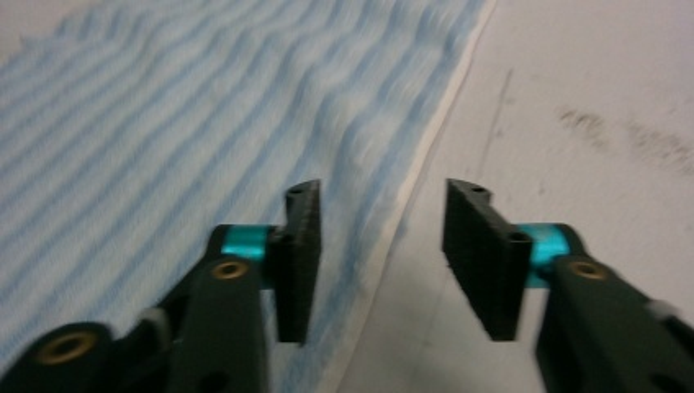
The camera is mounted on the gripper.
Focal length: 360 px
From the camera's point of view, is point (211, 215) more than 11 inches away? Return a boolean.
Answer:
False
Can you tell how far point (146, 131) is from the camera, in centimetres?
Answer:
Around 17.2 centimetres.
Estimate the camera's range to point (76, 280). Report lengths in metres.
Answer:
Around 0.131 metres.
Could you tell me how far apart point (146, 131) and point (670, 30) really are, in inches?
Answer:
Around 10.8 inches.
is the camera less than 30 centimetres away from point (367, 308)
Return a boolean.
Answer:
True
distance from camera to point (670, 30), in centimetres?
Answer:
Around 18.8 centimetres.
